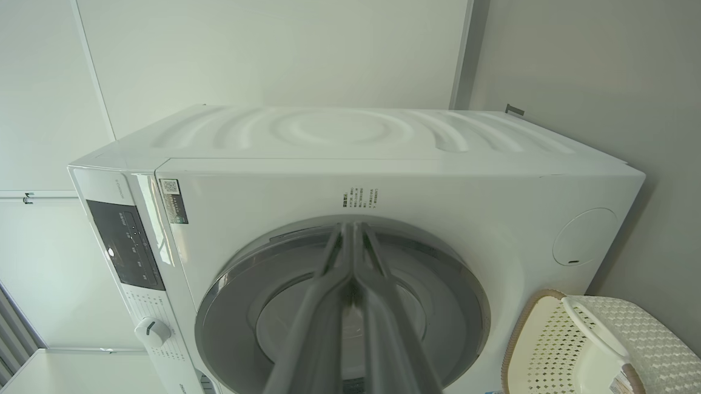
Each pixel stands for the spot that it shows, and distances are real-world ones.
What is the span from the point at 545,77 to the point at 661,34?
206 mm

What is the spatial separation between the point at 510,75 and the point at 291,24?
1.956 ft

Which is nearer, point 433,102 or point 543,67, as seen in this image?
point 543,67

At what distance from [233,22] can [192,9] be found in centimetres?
11.3

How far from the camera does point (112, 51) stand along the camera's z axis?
0.835 meters

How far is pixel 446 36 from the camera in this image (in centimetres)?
94.2

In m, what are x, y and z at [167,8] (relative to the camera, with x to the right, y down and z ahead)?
(-0.502, -0.515, 0.822)

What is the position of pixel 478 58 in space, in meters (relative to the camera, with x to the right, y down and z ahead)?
(0.335, -0.364, 0.815)

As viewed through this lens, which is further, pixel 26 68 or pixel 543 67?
pixel 26 68

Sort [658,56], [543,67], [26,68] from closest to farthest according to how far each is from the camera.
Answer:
[658,56] < [543,67] < [26,68]

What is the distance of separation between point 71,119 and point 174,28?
44.3 centimetres

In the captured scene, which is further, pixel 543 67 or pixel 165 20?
pixel 165 20

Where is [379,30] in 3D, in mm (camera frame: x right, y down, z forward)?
(85, -488, 910)

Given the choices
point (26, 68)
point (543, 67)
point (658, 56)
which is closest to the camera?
point (658, 56)

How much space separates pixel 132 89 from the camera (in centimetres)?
87.5

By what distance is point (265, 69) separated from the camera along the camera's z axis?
898 mm

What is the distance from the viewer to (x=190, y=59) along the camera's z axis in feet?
2.852

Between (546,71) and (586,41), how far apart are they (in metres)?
0.088

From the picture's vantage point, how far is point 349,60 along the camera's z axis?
0.924m

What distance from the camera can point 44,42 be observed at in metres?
0.811

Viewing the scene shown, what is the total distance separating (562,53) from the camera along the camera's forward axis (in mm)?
556

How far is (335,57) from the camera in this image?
0.916 meters

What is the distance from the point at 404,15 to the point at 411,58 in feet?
0.380
